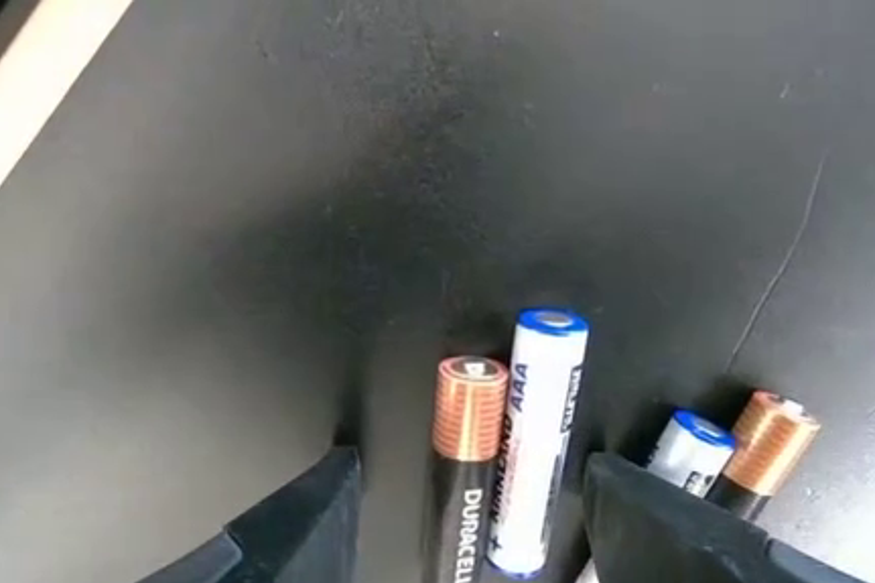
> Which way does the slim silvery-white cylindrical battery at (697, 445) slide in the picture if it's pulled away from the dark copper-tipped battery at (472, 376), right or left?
right
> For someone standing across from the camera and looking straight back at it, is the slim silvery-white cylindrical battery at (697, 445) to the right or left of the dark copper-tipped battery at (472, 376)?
left
